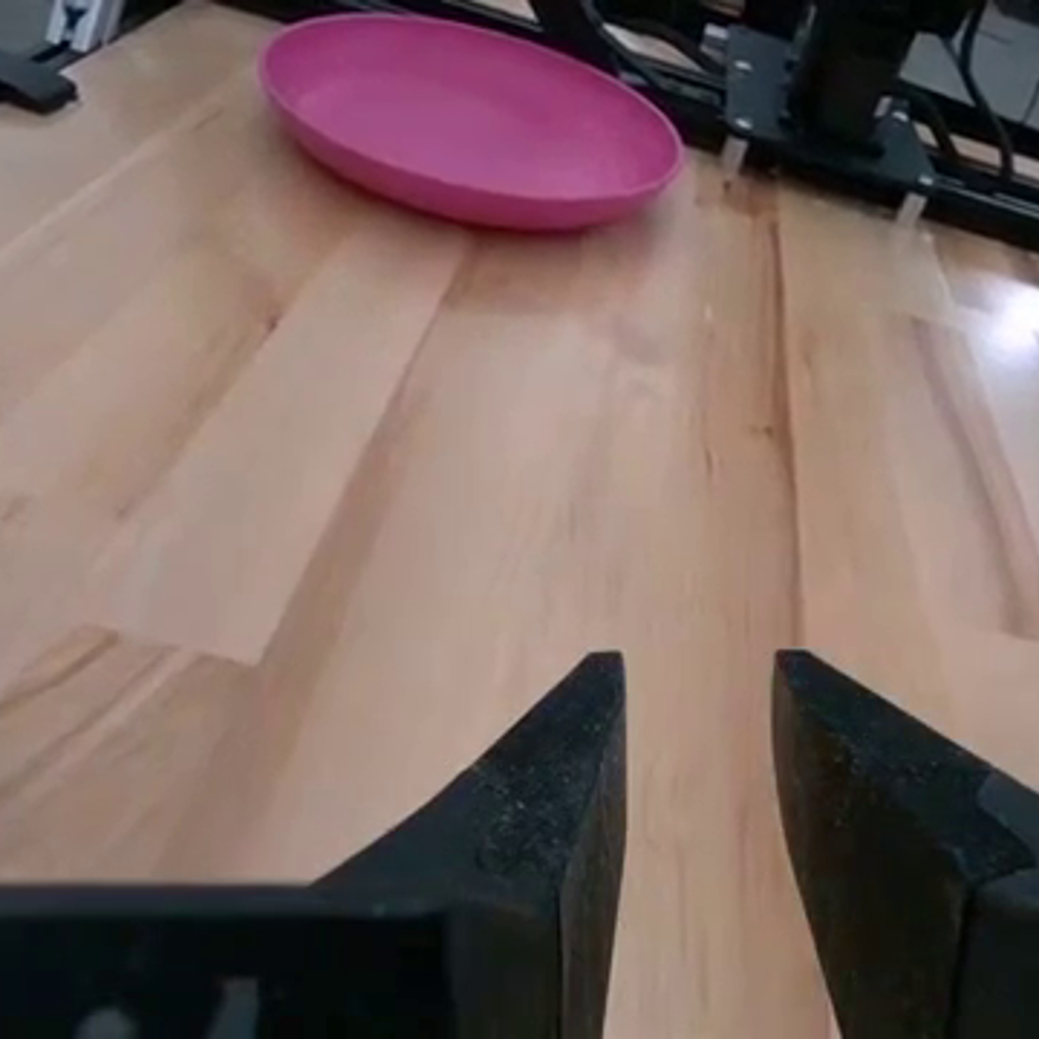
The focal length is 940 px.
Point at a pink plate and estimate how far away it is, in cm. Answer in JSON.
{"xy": [468, 119], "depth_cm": 46.3}
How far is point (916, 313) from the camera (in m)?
0.45
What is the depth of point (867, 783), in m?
0.08
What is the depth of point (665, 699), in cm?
24.5
